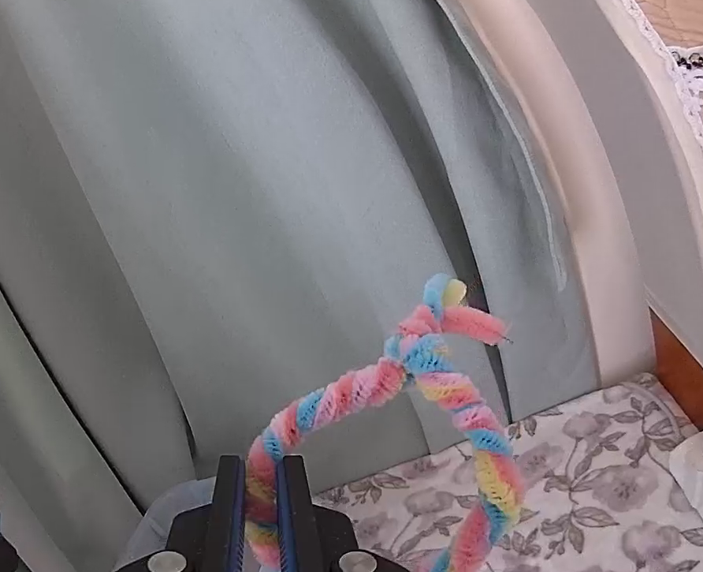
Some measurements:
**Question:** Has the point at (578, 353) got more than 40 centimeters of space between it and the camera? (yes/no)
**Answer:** Yes

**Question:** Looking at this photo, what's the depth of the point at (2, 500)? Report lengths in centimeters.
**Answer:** Its depth is about 35.1 centimeters.

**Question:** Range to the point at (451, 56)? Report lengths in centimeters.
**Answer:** Looks like 41.4 centimeters.

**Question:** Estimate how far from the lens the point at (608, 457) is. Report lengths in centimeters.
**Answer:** Estimated at 46.5 centimeters.

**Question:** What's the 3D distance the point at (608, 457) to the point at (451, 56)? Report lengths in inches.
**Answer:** Best guess: 17.4 inches.

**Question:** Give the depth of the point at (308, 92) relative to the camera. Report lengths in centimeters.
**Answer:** It's about 42.3 centimeters away.

